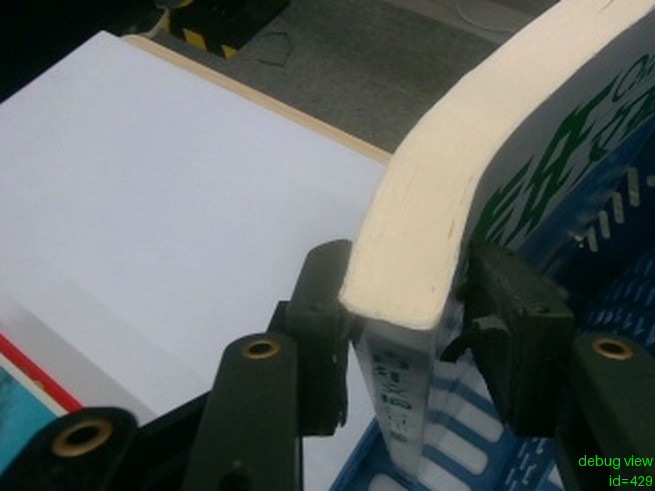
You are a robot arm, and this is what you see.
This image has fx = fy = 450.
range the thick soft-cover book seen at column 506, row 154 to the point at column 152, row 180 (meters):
0.399
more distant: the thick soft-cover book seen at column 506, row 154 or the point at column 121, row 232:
point at column 121, row 232
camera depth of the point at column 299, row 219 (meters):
0.392
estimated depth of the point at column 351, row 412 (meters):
0.313
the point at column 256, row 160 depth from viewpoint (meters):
0.427
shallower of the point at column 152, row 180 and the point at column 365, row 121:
point at column 152, row 180
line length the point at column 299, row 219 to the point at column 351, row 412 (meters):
0.165
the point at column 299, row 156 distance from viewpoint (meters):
0.425
